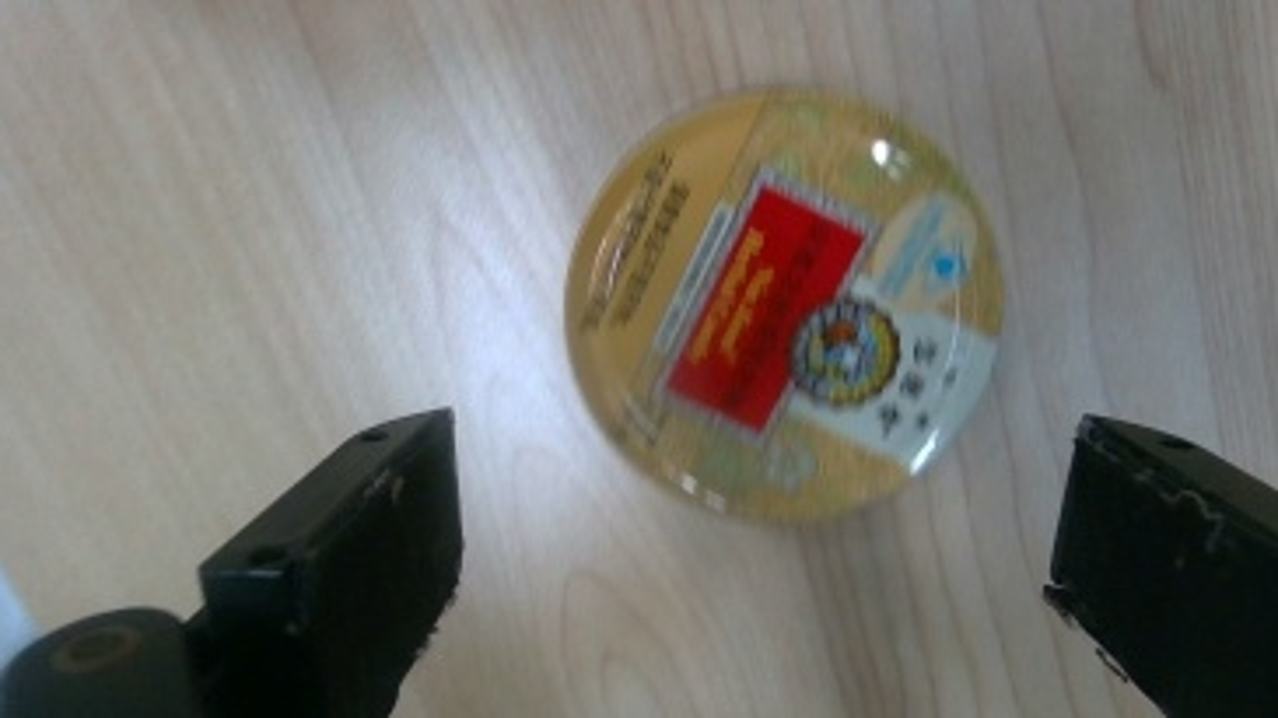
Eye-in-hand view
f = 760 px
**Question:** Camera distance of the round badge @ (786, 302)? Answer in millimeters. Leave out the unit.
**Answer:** 119

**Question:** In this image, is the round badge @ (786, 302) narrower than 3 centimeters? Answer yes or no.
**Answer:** no

